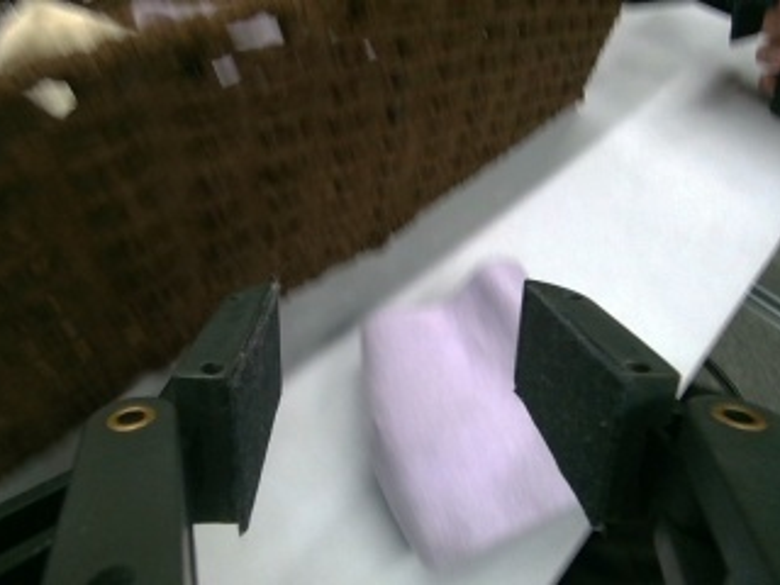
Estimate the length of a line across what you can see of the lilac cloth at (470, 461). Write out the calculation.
Actual span ≈ 8.2 cm
Edge pixels: (434, 305), (490, 547)
Apparent span = √((490 − 434)² + (547 − 305)²) = 248 px
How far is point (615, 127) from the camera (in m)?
0.314
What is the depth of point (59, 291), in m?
0.129
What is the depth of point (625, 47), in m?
0.377
